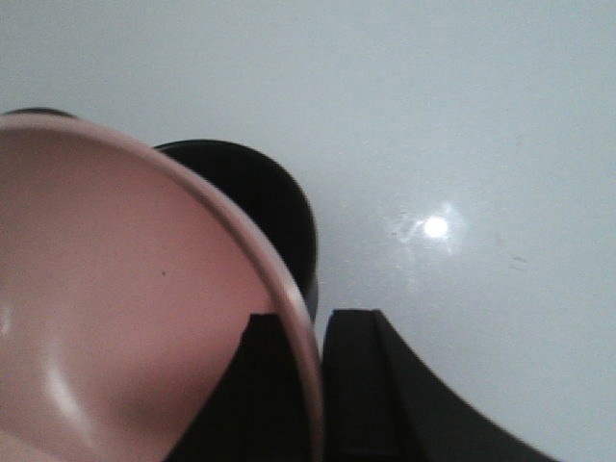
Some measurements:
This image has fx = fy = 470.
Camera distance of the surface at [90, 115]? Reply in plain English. The surface at [90, 115] has a depth from the camera of 46.3 centimeters.
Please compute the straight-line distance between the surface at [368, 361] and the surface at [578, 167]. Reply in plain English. The straight-line distance between the surface at [368, 361] and the surface at [578, 167] is 35.5 centimeters.
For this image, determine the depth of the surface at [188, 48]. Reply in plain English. The distance from the camera to the surface at [188, 48] is 49.3 centimeters.
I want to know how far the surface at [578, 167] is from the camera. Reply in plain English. From the viewpoint of this photo, the surface at [578, 167] is 37.6 centimeters away.
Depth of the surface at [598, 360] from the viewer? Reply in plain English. The distance from the camera to the surface at [598, 360] is 30.7 centimeters.
